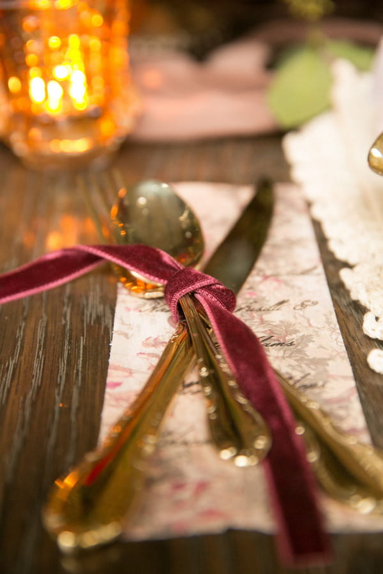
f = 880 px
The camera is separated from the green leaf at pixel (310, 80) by 49 cm.
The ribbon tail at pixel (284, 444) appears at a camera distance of 27 cm.
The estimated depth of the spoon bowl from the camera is 37 cm.
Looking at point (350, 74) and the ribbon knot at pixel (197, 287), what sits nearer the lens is the ribbon knot at pixel (197, 287).
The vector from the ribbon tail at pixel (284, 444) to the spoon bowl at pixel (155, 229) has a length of 13 cm.
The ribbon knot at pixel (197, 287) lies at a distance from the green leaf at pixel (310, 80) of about 21 cm.
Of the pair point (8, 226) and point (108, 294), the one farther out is point (8, 226).
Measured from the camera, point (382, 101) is 40 cm away.
